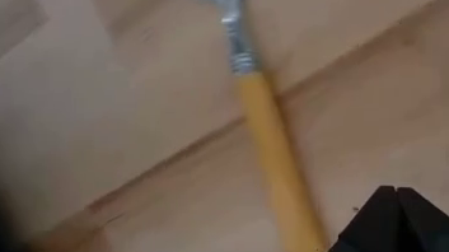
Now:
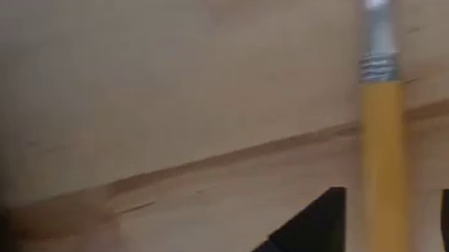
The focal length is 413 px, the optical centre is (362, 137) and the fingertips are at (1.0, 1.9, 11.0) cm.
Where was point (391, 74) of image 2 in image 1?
[255, 67]
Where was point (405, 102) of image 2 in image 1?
[274, 88]
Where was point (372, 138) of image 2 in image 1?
[254, 122]
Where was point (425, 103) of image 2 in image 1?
[291, 85]
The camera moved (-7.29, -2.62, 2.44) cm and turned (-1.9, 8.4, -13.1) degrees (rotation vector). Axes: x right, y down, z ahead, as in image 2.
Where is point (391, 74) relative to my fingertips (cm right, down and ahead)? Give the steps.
Same point in image 1: (255, 67)
Lens distortion: small
Corrected for the turn = (255, 67) rotated by (1.9, -8.4, 13.1) degrees = (209, 18)
Parallax in x = 209 − 391 = -182 px
Pixels from centre = 209 − 362 = -153 px
Depth = (focal length × move right − pixels from centre × move ahead) ÷ parallax = (413 × (-7.29) − (-153) × 2.44) ÷ (-182) = (-3010.77 − (-373.32)) ÷ (-182) = -2637.45 ÷ (-182) = 14.5 cm
Right of the camera = (x − centre x) × depth ÷ focal length = (391 − 362) × 14.5 ÷ 413 = 1.0 cm
Down from the camera = (y − centre y) × depth ÷ focal length = (74 − 137) × 14.5 ÷ 413 = -2.2 cm
Offset = (right, down, depth) − fingertips = (1.0, -2.2, 14.5) − (1.0, 1.9, 11.0) = (0.0, -4.1, 3.5) cm
Is that point where the fingertips would close? no
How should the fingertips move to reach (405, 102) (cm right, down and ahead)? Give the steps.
Same point in image 1: (274, 88)
Lens distortion: small
Corrected for the turn = (274, 88) rotated by (1.9, -8.4, 13.1) degrees = (224, 45)
Parallax in x = 224 − 405 = -181 px
Pixels from centre = 224 − 362 = -138 px
Depth = (focal length × move right − pixels from centre × move ahead) ÷ parallax = (413 × (-7.29) − (-138) × 2.44) ÷ (-181) = (-3010.77 − (-336.72)) ÷ (-181) = -2674.05 ÷ (-181) = 14.8 cm
Right of the camera = (x − centre x) × depth ÷ focal length = (405 − 362) × 14.8 ÷ 413 = 1.5 cm
Down from the camera = (y − centre y) × depth ÷ focal length = (102 − 137) × 14.8 ÷ 413 = -1.3 cm
Offset = (right, down, depth) − fingertips = (1.5, -1.3, 14.8) − (1.0, 1.9, 11.0) = (0.5, -3.2, 3.8) cm
Is that point where the fingertips would close? no
